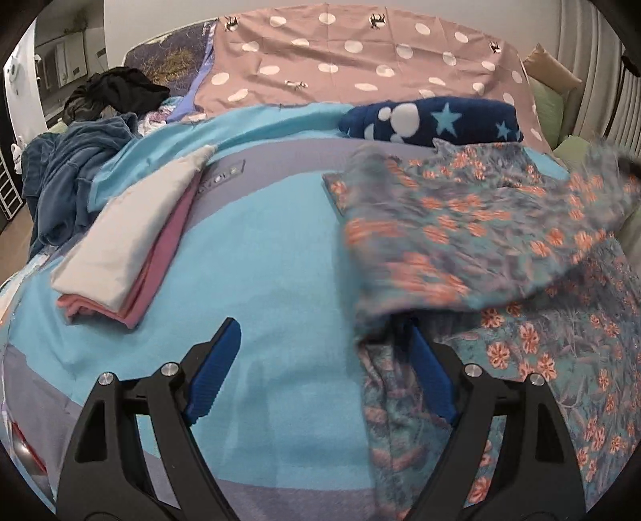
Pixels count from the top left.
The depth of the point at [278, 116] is 0.464 meters.
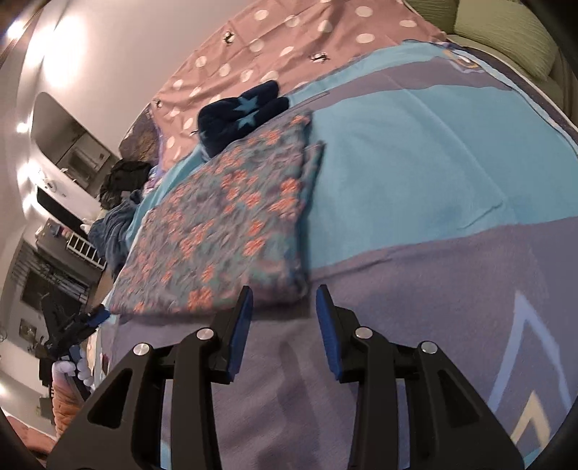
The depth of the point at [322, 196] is 0.194 meters.
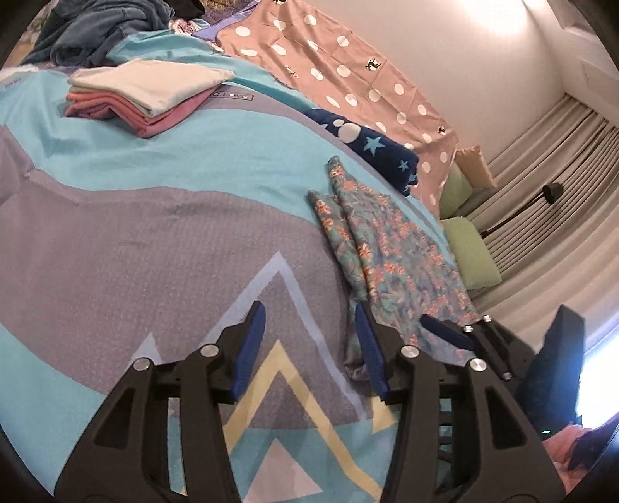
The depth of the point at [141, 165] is 0.189 meters.
